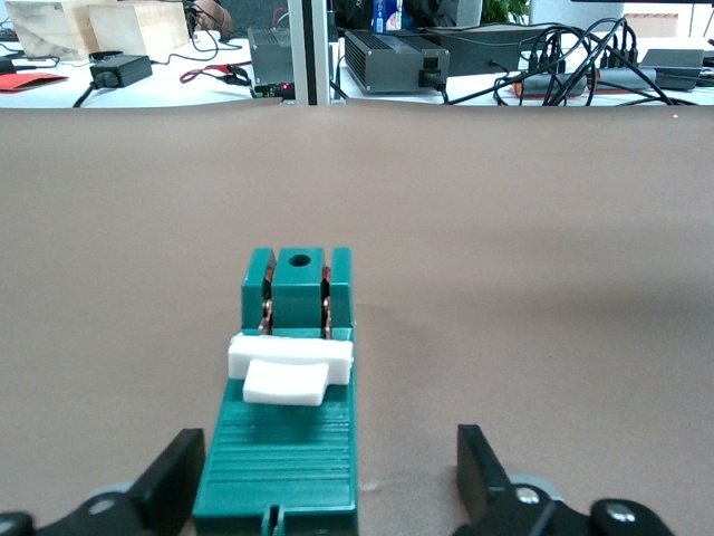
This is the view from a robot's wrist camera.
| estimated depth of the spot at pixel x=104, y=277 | 0.243 m |
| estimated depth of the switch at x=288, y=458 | 0.121 m |
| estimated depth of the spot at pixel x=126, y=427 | 0.164 m |
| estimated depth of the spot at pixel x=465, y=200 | 0.321 m |
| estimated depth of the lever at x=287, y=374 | 0.129 m |
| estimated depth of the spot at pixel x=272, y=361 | 0.131 m |
